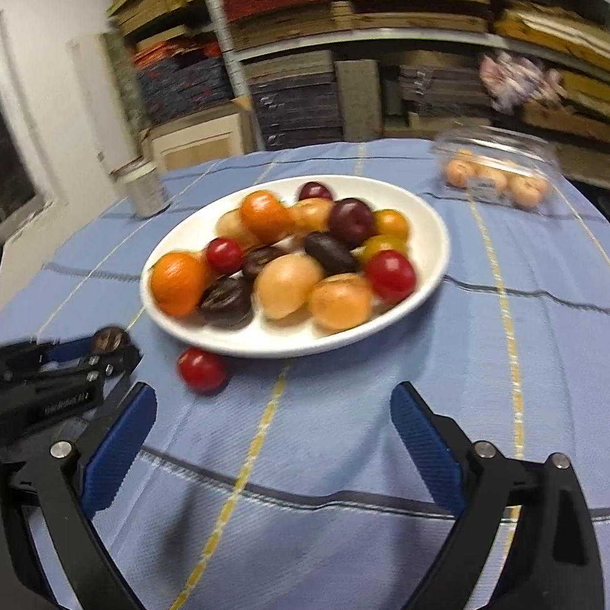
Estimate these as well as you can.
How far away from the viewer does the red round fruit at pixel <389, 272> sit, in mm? 169 mm
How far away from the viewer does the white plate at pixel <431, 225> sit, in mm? 225 mm
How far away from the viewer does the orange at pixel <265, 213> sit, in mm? 235 mm
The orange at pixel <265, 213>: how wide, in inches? 1.8 in
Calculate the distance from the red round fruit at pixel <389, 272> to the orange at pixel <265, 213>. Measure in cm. 11.2 cm
